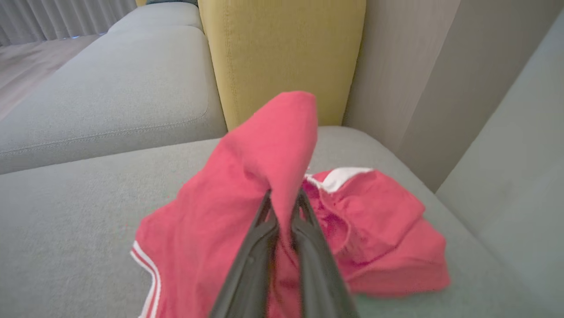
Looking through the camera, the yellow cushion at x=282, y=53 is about 0.416m away.
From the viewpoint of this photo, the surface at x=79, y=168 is 0.337m away.
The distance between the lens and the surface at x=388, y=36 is 0.407m.
